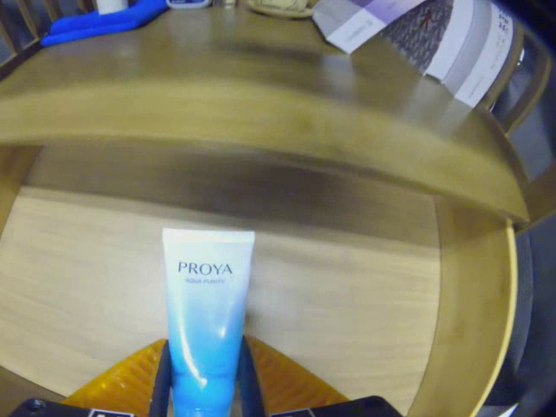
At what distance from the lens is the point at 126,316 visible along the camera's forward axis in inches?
5.78

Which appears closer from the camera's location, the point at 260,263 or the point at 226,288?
the point at 226,288

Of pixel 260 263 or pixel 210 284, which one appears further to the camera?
pixel 260 263

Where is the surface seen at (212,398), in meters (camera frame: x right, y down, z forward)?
(-0.025, 0.105, 0.100)

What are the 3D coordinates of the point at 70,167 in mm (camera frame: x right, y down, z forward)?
(-173, -46, 184)

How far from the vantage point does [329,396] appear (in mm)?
78

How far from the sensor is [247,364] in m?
0.108

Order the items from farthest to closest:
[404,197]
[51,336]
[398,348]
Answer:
[404,197], [398,348], [51,336]

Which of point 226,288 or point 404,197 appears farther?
point 404,197

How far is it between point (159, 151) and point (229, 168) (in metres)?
0.062

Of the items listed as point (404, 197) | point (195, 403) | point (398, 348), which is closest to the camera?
point (195, 403)

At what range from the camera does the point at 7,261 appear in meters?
0.132

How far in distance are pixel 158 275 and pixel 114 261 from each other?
34 mm

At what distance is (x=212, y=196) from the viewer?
203 mm

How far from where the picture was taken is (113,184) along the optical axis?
7.36 inches

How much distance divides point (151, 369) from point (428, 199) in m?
0.288

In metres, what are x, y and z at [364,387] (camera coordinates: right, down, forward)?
(0.079, 0.150, 0.160)

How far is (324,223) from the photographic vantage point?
213 millimetres

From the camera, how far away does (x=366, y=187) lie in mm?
240

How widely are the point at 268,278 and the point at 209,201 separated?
0.078 metres

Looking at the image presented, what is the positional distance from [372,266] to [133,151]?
223mm

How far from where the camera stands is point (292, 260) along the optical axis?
0.193 metres

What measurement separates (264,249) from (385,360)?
0.143 m
